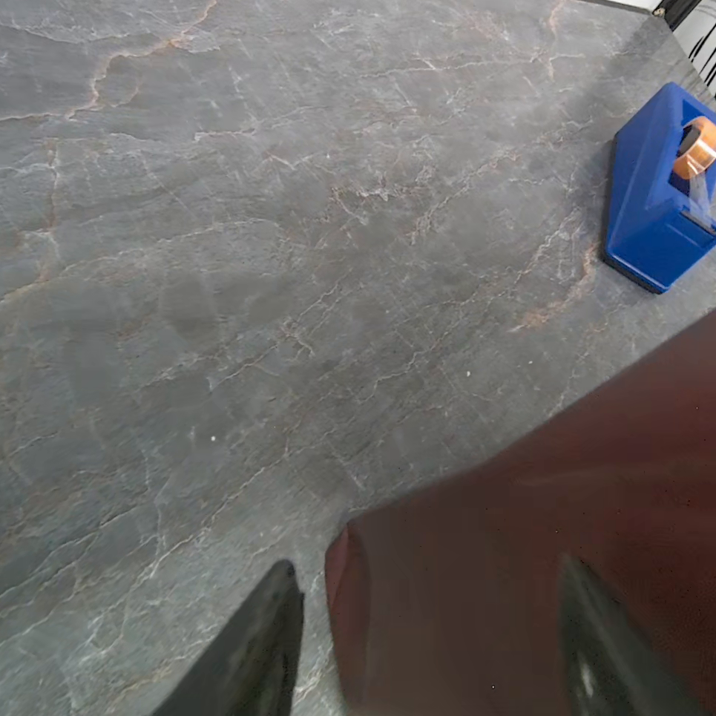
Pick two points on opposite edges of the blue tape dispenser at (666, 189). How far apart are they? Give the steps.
Physical size ≈ 16.5 cm
Edge pixels: (659, 292), (674, 82)
Size in the image = √((674 − 659)² + (292 − 82)²) = 211 px
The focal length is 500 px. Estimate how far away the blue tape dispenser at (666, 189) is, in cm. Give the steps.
Distance = focal length × physical size / size in the image = 500 × 16.5 / 211 = 39.1 cm
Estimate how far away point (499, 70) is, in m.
0.43
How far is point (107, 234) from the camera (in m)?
0.24
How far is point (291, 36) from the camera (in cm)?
34.3
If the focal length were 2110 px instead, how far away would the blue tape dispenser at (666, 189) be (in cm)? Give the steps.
Distance = focal length × physical size / size in the image = 2110 × 16.5 / 211 = 165.0 cm
